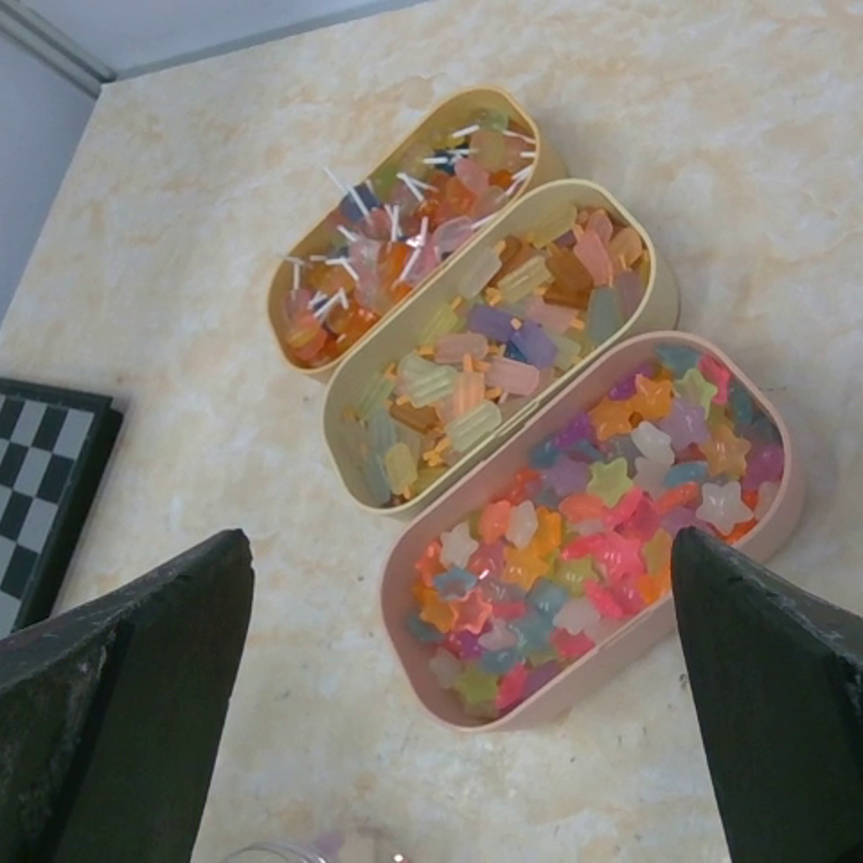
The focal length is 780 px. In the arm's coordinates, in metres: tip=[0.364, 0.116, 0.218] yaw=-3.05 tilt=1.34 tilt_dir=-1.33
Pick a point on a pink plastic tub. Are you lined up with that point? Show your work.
Pink plastic tub: at (479, 486)
Going straight down, the gripper lands at: (733, 673)
Offset right in the image ≈ -0.096 m
Offset up in the image ≈ 0.086 m
Image right, in the arm's axes = (cos(yaw), sin(yaw)) = (cos(-3.05), sin(-3.05)) = (-0.996, -0.091)
Image up, in the arm's axes = (-sin(yaw), cos(yaw)) = (0.091, -0.996)
Move = offset right × image right + offset up × image up = -0.096 × (-0.996, -0.091) + 0.086 × (0.091, -0.996) = (0.103, -0.077) m
New position = tip + move = (0.364, 0.116) + (0.103, -0.077) = (0.467, 0.039) m
Length of the move = √(0.103² + (-0.077)²) = 0.129 m
Lined up (within 0.02 m)? 0.129 ≥ 0.02, so no
